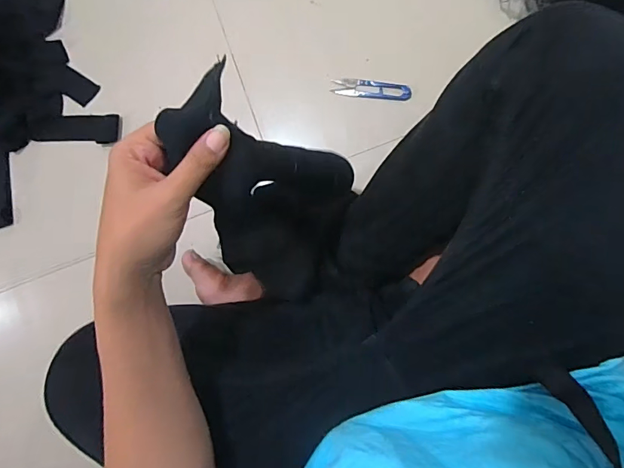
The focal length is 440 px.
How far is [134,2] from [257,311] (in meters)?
0.564

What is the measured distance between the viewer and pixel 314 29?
68.1 centimetres

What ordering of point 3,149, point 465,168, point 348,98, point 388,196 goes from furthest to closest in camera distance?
point 3,149 > point 348,98 > point 388,196 > point 465,168

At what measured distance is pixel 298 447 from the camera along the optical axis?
451 mm

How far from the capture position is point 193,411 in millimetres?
400

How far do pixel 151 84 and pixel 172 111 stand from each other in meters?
0.425

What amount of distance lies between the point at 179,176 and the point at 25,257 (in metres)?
0.586

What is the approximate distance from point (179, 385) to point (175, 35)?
566mm

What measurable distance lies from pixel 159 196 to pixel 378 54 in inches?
18.85

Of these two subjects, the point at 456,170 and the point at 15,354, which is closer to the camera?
the point at 456,170

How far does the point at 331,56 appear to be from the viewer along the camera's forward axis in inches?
26.77

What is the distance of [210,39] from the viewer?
0.691m

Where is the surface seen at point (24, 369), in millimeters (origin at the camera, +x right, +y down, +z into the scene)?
(-470, 220, 721)

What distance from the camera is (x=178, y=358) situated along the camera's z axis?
1.273 ft

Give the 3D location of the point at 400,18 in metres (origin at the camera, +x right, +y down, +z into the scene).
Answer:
(0.135, -0.333, 0.657)

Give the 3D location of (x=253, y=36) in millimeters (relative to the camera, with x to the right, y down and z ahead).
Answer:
(-95, -321, 690)

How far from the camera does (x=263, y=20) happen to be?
2.262ft

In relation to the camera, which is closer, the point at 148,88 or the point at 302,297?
the point at 302,297

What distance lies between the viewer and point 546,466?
306 millimetres

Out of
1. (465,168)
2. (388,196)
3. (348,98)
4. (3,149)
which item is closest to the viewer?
(465,168)

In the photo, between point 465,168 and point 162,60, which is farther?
point 162,60

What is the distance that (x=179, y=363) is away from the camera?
0.390 metres

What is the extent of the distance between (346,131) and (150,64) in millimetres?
344
